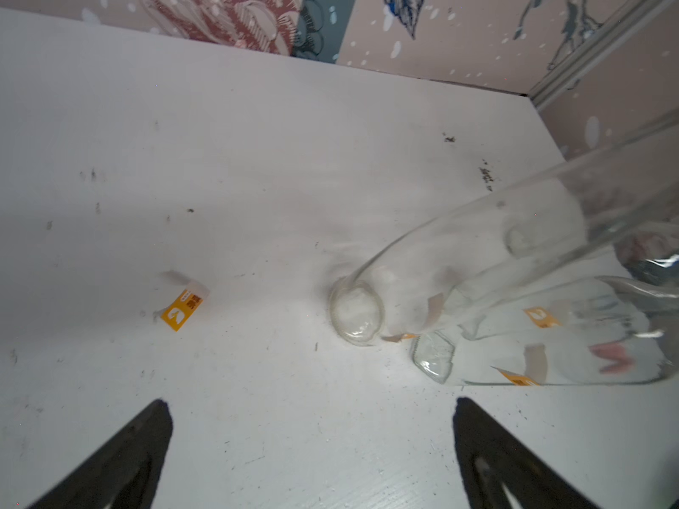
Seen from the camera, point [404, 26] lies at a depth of 20.2 inches.
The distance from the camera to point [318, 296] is 12.7 inches.
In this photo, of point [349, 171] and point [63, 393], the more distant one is point [349, 171].
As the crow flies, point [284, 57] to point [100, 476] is 20.3 inches.
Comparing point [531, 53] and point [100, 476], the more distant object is point [531, 53].
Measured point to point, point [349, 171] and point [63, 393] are 14.8 inches apart.
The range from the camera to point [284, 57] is 17.5 inches.
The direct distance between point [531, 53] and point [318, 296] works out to 28.3 inches.
